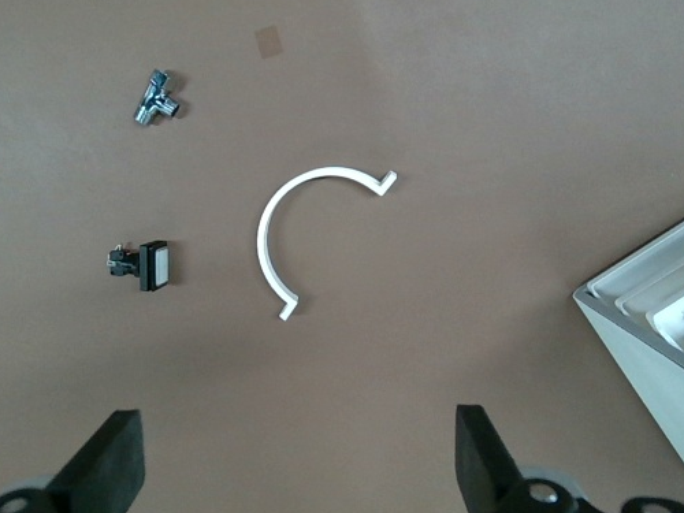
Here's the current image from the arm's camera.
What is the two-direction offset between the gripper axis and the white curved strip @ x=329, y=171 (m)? 0.003 m right and 0.076 m up
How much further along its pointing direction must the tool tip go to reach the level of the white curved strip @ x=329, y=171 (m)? 0.407 m
